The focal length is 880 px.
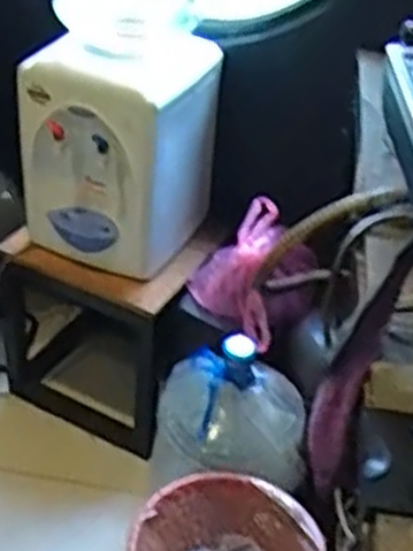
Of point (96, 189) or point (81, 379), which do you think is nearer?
point (96, 189)

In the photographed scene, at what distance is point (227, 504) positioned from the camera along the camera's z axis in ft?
5.282

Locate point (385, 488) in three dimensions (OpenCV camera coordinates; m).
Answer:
(0.169, 0.201, 0.855)

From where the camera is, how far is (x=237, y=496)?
160.5 centimetres

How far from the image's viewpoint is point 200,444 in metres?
1.653

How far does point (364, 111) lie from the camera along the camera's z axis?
1419 mm

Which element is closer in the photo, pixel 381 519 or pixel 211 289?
pixel 381 519

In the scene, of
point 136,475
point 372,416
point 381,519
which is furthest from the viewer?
point 136,475

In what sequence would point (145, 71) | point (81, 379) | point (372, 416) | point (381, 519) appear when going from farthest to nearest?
point (81, 379) → point (145, 71) → point (372, 416) → point (381, 519)

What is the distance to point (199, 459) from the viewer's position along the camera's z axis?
164.9 centimetres

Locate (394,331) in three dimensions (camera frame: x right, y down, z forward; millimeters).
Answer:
(205, 62, 992)

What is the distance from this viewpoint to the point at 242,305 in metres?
1.797

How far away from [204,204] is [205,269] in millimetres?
178

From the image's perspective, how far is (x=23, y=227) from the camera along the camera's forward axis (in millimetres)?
1917

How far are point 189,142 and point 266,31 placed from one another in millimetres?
280

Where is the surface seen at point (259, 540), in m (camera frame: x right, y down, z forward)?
(0.093, 0.473, 1.604)

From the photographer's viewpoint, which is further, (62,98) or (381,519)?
(62,98)

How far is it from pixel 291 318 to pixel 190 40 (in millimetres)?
582

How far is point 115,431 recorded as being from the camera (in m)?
2.090

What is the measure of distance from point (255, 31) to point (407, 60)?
0.694 meters

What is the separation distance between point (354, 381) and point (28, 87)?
99.9 cm

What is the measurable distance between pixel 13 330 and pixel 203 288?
69.6 centimetres

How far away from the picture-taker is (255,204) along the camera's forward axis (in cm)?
177.3
